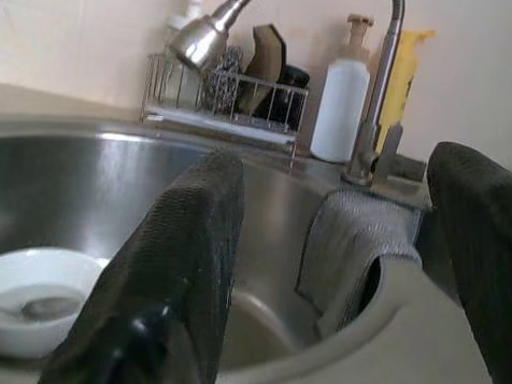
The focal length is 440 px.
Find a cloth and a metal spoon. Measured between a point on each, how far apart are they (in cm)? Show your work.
Cloth: at (352, 251), depth ≈ 38.2 cm
Metal spoon: at (20, 310), depth ≈ 39.5 cm
Offset in the image plane ≈ 30.5 cm
Depth offset = 39.5 − 38.2 = 1.3 cm
Straight-line distance = √(offset in the image plane² + depth offset²) = √(30.5² + 1.3²) = 30.5 cm
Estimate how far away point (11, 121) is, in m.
0.436
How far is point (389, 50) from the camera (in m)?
0.493
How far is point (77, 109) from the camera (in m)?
0.545
